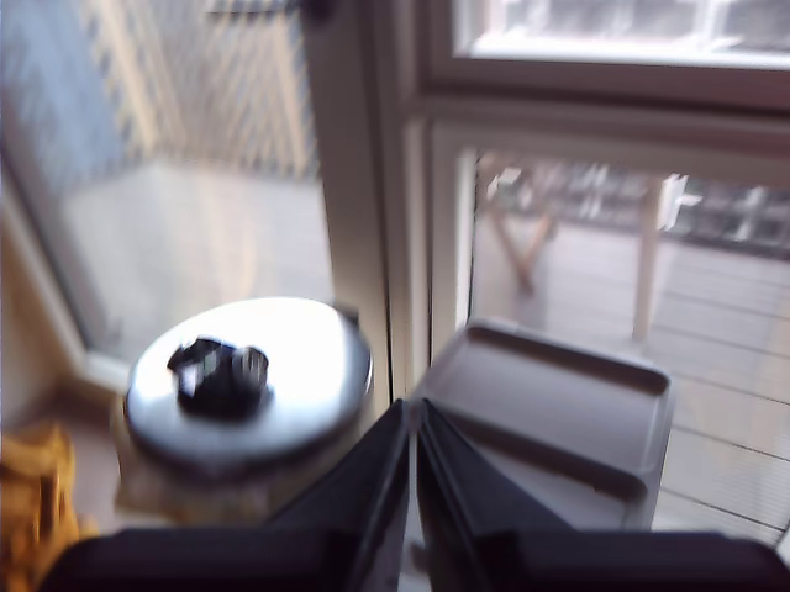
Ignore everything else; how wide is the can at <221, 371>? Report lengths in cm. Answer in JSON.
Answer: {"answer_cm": 11.8}
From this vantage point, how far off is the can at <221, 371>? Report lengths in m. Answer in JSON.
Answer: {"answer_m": 0.634}
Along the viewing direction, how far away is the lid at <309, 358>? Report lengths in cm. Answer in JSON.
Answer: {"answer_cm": 72.0}
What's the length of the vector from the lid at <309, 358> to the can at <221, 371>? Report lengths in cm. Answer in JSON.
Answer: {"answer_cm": 12.0}
